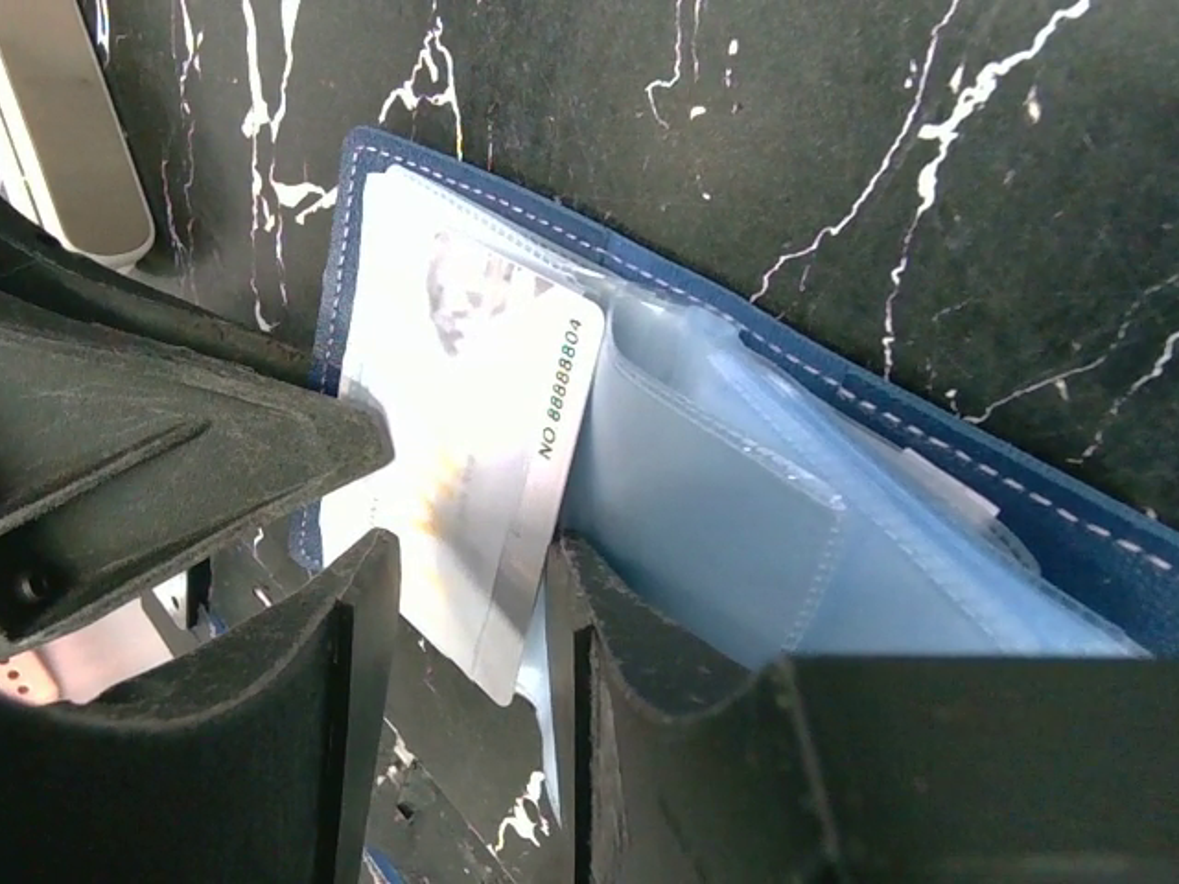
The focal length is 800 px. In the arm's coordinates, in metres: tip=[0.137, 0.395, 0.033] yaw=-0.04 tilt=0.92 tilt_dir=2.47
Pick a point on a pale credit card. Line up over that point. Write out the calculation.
Pale credit card: pixel (472, 341)
Going straight down, the gripper lands at: (502, 529)
Offset right in the picture ≈ -0.007 m
Offset up in the picture ≈ 0.037 m
Picture right, in the arm's axes = (cos(yaw), sin(yaw)) = (cos(-0.04), sin(-0.04)) = (0.999, -0.040)
Picture up, in the arm's axes = (-sin(yaw), cos(yaw)) = (0.040, 0.999)
Move = offset right × picture right + offset up × picture up = -0.007 × (0.999, -0.040) + 0.037 × (0.040, 0.999) = (-0.006, 0.037) m
Target = tip + move = (0.137, 0.395) + (-0.006, 0.037) = (0.131, 0.432) m
Length of the move = √((-0.006)² + 0.037²) = 0.037 m
Lined up already (within 0.02 m)? 0.037 ≥ 0.02, so no
